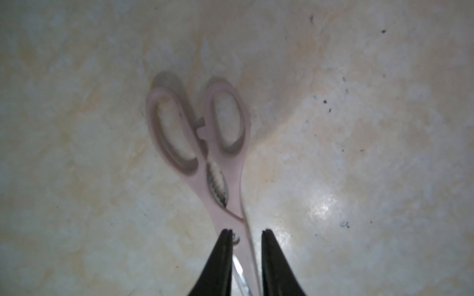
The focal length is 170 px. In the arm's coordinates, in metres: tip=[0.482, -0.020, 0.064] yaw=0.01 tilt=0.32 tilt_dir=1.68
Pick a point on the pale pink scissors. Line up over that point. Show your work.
Pale pink scissors: at (227, 217)
Where the gripper would land: (241, 202)
Offset right in the picture ≈ -0.012 m
Offset up in the picture ≈ -0.012 m
Picture right, in the arm's axes = (cos(yaw), sin(yaw)) = (cos(0.01), sin(0.01)) = (1.000, 0.010)
Picture up, in the arm's axes = (-sin(yaw), cos(yaw)) = (-0.010, 1.000)
Move = offset right · picture right + offset up · picture up = -0.012 · (1.000, 0.010) + (-0.012) · (-0.010, 1.000) = (-0.012, -0.012) m
Goal = tip + move = (0.482, -0.020) + (-0.012, -0.012) = (0.470, -0.032) m
Length of the move = √((-0.012)² + (-0.012)²) = 0.017 m
Lined up already (within 0.02 m)? 0.017 < 0.02, so yes
